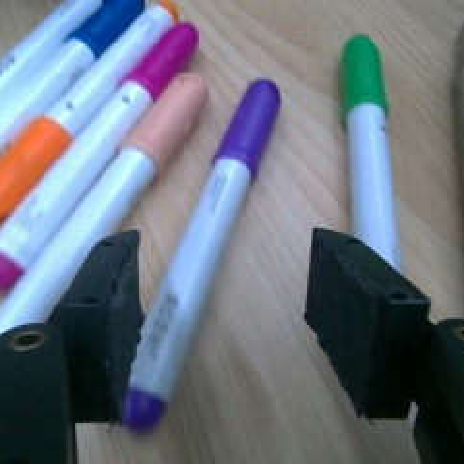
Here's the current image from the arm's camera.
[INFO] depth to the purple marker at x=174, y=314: 120 millimetres.
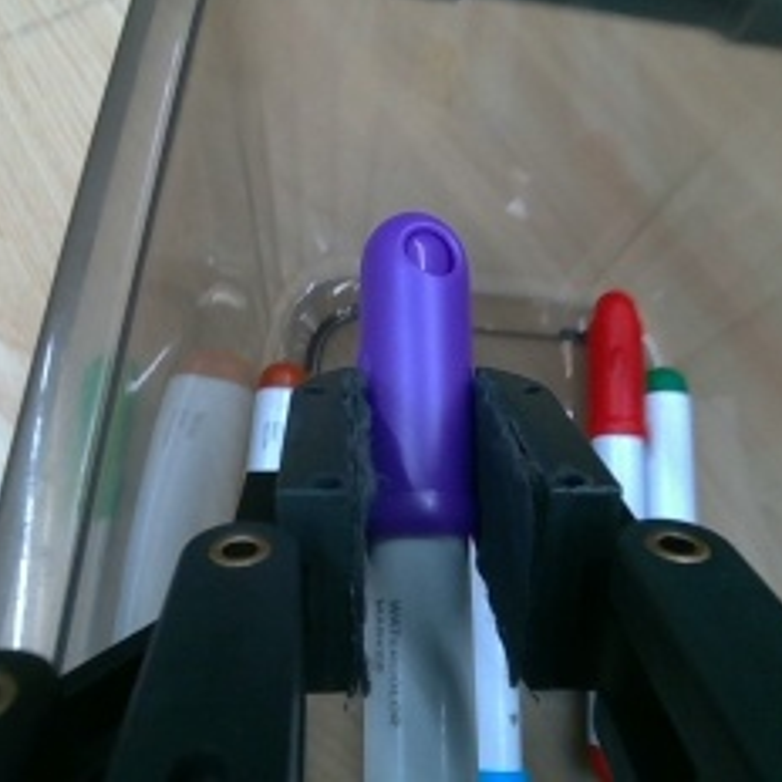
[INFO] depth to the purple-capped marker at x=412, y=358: 107 millimetres.
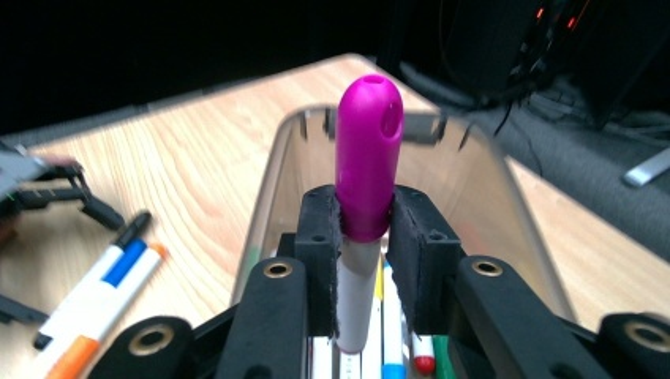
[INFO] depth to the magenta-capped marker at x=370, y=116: 81 millimetres.
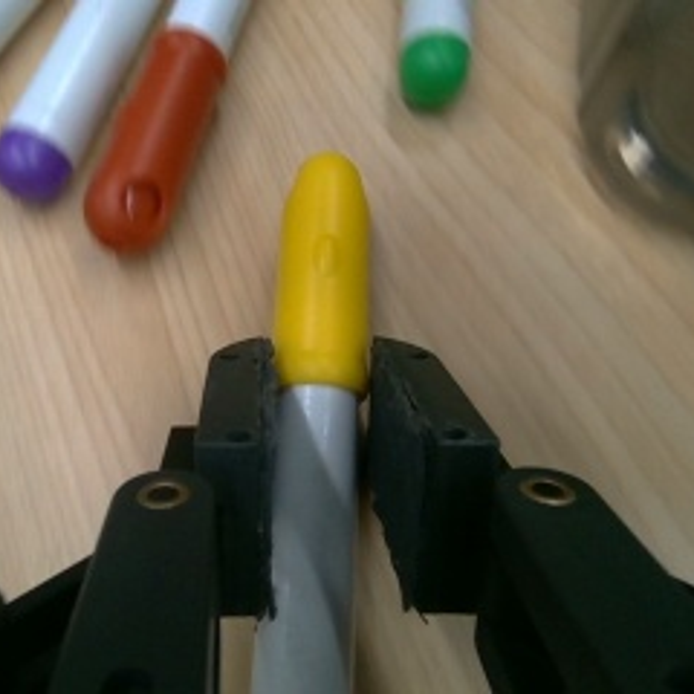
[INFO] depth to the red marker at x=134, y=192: 115 millimetres.
